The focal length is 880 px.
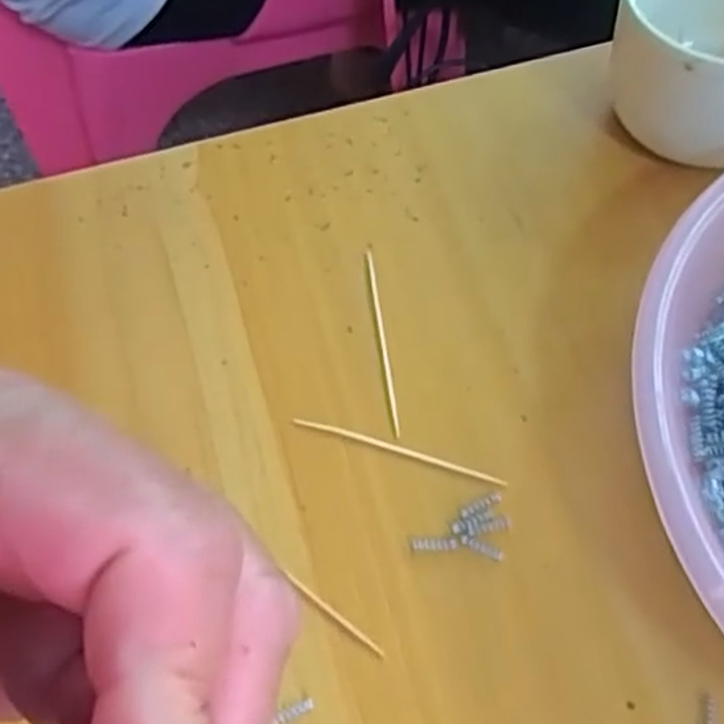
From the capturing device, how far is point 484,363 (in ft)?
0.825

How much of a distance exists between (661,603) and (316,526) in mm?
89

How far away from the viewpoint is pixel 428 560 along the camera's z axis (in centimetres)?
22.4

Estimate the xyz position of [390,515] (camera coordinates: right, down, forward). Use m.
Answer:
(0.008, 0.041, 0.231)

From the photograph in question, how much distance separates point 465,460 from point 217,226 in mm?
114

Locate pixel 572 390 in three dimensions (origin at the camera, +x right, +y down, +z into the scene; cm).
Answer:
(5.9, 0.8, 24.3)

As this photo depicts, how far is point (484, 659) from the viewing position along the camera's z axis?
21.0 centimetres

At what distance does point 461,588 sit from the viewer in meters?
0.220

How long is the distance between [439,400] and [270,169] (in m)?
0.103

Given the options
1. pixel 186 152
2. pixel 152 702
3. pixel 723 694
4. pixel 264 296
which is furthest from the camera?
pixel 186 152

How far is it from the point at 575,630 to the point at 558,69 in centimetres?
19.6

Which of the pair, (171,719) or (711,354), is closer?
(171,719)

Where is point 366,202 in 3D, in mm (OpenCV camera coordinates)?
(2, -51, 285)

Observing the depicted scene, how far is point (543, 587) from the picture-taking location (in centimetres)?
21.7

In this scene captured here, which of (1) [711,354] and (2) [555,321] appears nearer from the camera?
(1) [711,354]

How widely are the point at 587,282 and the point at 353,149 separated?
9.0 cm

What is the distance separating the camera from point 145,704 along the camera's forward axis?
3.98 inches

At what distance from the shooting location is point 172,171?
0.297m

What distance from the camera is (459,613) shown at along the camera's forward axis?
0.216 m

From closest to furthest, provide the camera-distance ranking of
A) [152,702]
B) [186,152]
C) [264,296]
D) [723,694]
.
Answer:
[152,702] → [723,694] → [264,296] → [186,152]

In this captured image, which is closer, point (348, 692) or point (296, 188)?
point (348, 692)

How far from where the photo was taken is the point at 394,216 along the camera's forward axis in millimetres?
281
